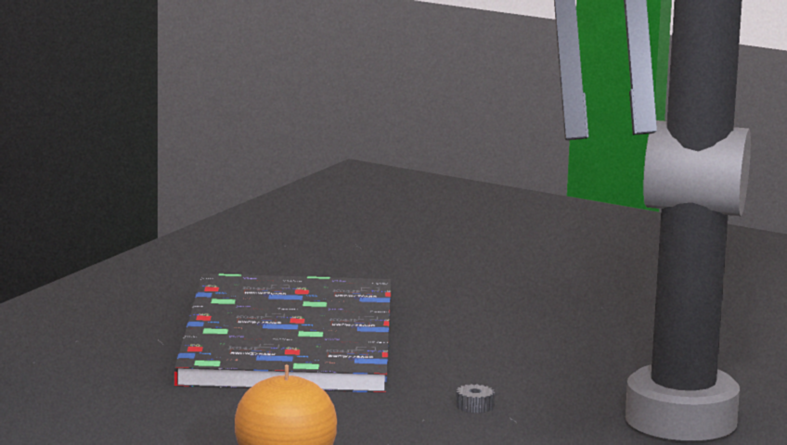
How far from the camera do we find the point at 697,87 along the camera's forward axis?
5.350 ft

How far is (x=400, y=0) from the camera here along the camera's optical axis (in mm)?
6580

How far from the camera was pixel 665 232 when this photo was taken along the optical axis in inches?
65.86

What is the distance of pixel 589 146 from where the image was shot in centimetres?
297.3

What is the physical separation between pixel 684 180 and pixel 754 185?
10.582 ft

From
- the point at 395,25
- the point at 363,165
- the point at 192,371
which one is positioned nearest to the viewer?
the point at 192,371

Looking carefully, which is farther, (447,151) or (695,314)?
(447,151)

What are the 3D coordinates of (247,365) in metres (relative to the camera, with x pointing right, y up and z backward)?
(-0.108, -0.106, -1.776)

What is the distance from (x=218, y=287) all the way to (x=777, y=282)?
48.3cm

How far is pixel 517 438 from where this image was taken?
169.0 cm

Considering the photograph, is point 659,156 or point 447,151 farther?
point 447,151

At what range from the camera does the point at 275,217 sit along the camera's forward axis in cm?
220.6

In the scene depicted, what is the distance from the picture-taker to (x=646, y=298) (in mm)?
2004

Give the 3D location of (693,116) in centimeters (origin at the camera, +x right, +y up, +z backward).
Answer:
(20.5, 7.2, -163.7)

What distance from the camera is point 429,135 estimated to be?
5.145m

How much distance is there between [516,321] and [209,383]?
29.0cm

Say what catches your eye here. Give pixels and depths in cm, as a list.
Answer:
- book (287,330): 185.5 cm

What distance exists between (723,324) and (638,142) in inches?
39.83
